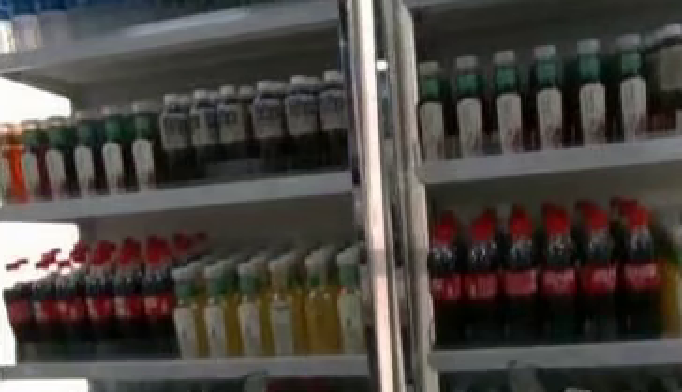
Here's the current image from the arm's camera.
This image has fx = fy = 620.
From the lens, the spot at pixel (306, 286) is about 127 cm away.
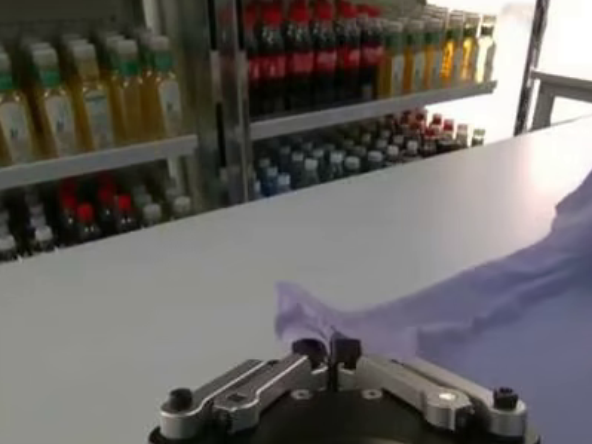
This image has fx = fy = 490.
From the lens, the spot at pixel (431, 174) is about 66 cm away.
